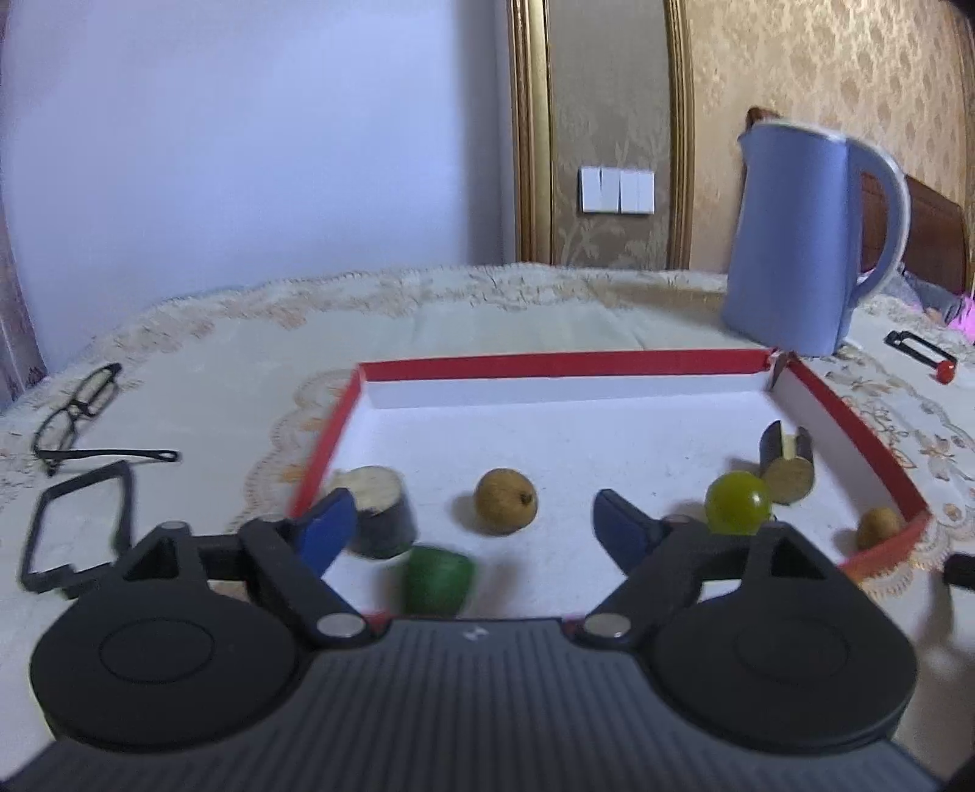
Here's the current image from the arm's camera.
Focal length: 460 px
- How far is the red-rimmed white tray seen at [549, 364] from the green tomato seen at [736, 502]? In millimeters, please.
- 151 millimeters.
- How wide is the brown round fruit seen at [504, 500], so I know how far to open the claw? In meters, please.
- 0.029 meters.
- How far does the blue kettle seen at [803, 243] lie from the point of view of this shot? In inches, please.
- 12.9 inches.
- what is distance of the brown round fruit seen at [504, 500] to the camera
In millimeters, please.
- 192 millimeters.
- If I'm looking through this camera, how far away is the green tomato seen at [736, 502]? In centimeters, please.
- 17.4 centimeters.
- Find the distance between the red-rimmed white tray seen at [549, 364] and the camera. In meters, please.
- 0.292 meters.
